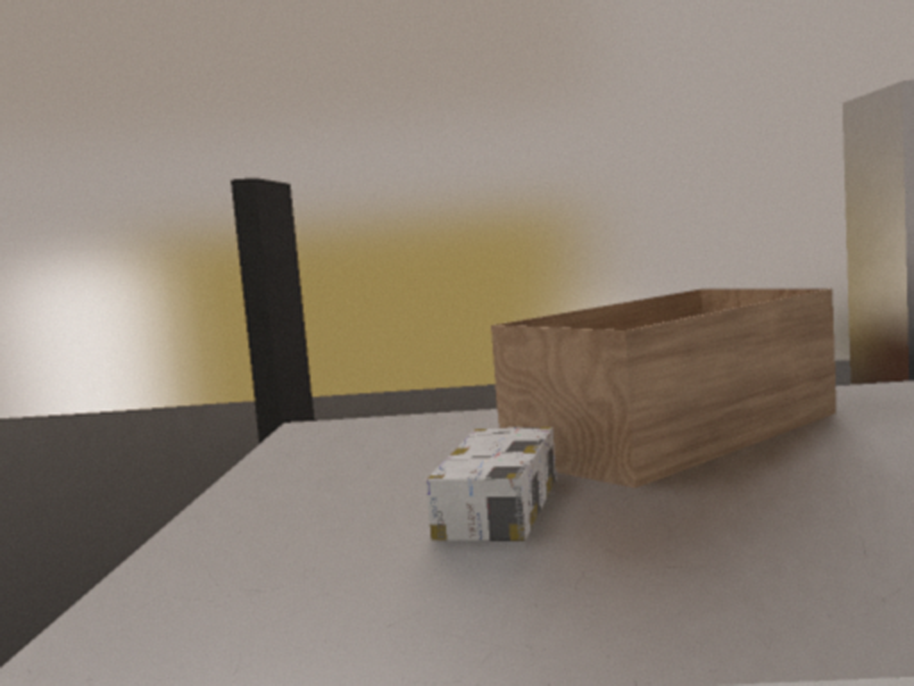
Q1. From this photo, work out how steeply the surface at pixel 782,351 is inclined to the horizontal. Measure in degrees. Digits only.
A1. 90

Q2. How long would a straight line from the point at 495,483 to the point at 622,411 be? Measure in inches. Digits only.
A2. 6

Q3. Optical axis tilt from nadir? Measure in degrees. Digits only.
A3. 83

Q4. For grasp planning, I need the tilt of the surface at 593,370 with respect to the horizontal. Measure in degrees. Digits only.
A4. 90

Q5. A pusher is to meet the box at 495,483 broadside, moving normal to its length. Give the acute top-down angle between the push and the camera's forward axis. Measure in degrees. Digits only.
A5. 76

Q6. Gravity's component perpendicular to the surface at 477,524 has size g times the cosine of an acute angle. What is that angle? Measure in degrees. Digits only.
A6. 90

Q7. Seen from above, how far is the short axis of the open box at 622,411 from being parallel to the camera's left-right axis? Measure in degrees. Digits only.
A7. 50

